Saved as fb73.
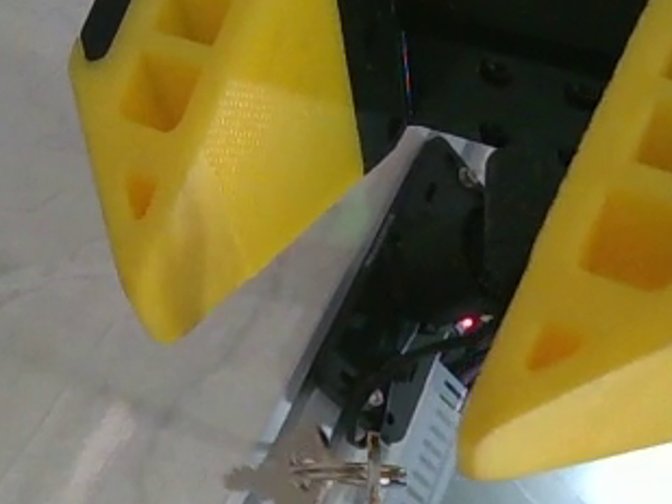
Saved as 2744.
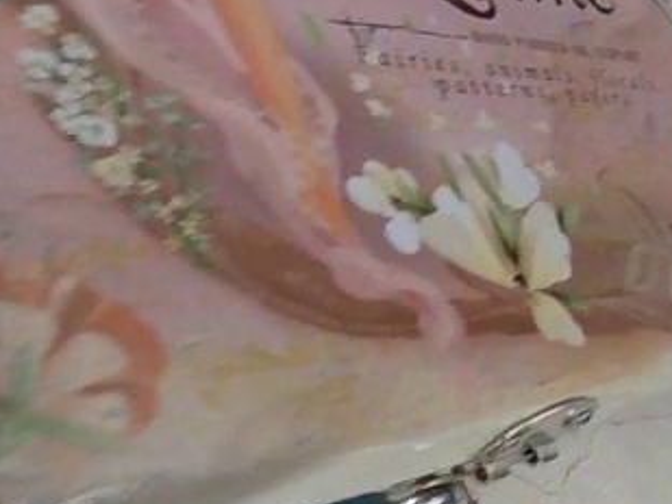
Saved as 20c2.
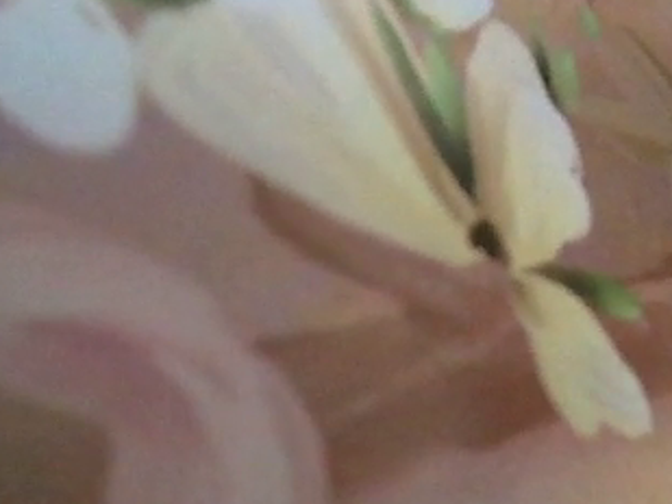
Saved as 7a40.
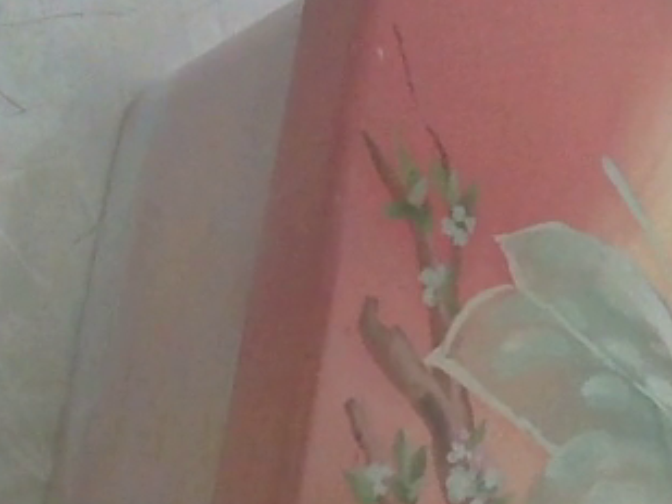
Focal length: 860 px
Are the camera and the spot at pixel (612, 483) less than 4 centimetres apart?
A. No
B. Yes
A.
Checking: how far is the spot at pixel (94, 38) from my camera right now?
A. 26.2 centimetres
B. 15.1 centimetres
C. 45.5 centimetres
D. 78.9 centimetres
B.
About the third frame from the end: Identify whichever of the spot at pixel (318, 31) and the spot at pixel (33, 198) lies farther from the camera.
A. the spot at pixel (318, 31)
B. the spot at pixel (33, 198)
A.
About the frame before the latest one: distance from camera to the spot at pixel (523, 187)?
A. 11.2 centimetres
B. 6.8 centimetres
B.
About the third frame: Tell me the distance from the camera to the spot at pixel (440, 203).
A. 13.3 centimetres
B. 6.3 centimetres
B.
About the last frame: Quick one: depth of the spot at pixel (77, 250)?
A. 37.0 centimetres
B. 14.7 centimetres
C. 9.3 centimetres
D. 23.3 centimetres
B.
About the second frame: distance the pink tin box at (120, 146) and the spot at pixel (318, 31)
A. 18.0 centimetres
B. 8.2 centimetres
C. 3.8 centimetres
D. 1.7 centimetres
C.
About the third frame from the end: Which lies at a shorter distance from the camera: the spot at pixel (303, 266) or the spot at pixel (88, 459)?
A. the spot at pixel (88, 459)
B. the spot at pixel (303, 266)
A.
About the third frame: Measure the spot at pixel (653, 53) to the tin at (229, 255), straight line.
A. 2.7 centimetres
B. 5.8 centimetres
B.
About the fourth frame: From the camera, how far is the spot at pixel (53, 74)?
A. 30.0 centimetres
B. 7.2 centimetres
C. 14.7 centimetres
C.
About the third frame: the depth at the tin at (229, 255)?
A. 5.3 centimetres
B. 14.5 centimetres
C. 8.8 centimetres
A.
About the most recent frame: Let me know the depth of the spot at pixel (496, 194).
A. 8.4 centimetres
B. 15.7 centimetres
A.
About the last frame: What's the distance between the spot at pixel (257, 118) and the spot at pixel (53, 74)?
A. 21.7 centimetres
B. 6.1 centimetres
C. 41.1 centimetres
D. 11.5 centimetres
B.
